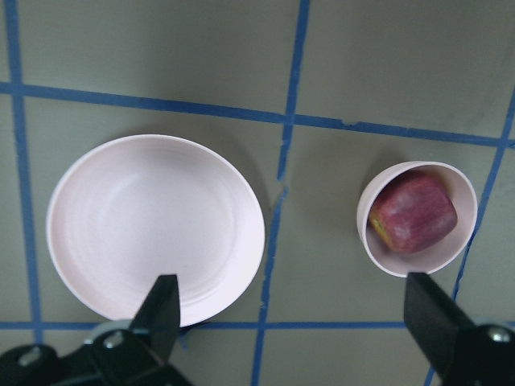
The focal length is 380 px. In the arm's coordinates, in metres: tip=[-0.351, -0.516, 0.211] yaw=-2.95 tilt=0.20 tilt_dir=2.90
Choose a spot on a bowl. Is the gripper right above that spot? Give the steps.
Bowl: pixel (431, 259)
Where the gripper would land: (241, 173)
Gap right in the image ≈ 0.194 m
Gap up in the image ≈ -0.102 m
Image right, in the arm's axes = (cos(yaw), sin(yaw)) = (cos(-2.95), sin(-2.95)) = (-0.982, -0.190)
Image up, in the arm's axes = (-sin(yaw), cos(yaw)) = (0.190, -0.982)
Move = gap right · image right + gap up · image up = 0.194 · (-0.982, -0.190) + (-0.102) · (0.190, -0.982) = (-0.210, 0.063) m
New position = tip + move = (-0.351, -0.516) + (-0.210, 0.063) = (-0.561, -0.453) m
Distance to move = √((-0.210)² + 0.063²) = 0.219 m
Lined up (within 0.02 m)? 0.219 ≥ 0.02, so no
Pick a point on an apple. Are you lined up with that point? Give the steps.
Apple: pixel (412, 215)
Where the gripper would land: (241, 173)
Gap right in the image ≈ 0.158 m
Gap up in the image ≈ -0.044 m
Image right, in the arm's axes = (cos(yaw), sin(yaw)) = (cos(-2.95), sin(-2.95)) = (-0.982, -0.190)
Image up, in the arm's axes = (-sin(yaw), cos(yaw)) = (0.190, -0.982)
Move = gap right · image right + gap up · image up = 0.158 · (-0.982, -0.190) + (-0.044) · (0.190, -0.982) = (-0.164, 0.013) m
New position = tip + move = (-0.351, -0.516) + (-0.164, 0.013) = (-0.515, -0.503) m
Distance to move = √((-0.164)² + 0.013²) = 0.165 m
Lined up (within 0.02 m)? 0.165 ≥ 0.02, so no
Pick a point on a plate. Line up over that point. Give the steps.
Plate: pixel (149, 205)
Where the gripper would land: (241, 173)
Gap right in the image ≈ -0.089 m
Gap up in the image ≈ -0.033 m
Image right, in the arm's axes = (cos(yaw), sin(yaw)) = (cos(-2.95), sin(-2.95)) = (-0.982, -0.190)
Image up, in the arm's axes = (-sin(yaw), cos(yaw)) = (0.190, -0.982)
Move = gap right · image right + gap up · image up = -0.089 · (-0.982, -0.190) + (-0.033) · (0.190, -0.982) = (0.081, 0.049) m
New position = tip + move = (-0.351, -0.516) + (0.081, 0.049) = (-0.270, -0.467) m
Distance to move = √(0.081² + 0.049²) = 0.095 m
Lined up before the move (within 0.02 m)? 0.095 ≥ 0.02, so no
